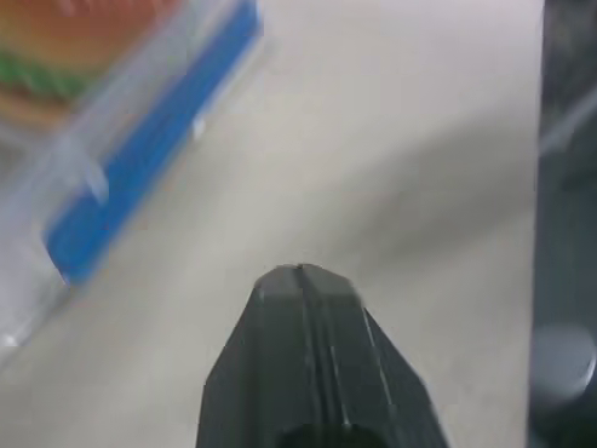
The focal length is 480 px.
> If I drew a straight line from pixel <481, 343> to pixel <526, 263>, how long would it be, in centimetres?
5.5 cm.
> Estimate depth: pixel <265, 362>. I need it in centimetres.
6.2 cm.
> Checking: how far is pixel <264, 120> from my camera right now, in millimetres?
245 mm.
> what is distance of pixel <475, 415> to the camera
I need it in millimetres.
187 mm.
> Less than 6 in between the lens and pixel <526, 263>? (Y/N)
N.
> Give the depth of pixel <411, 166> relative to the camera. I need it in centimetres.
25.5 cm.
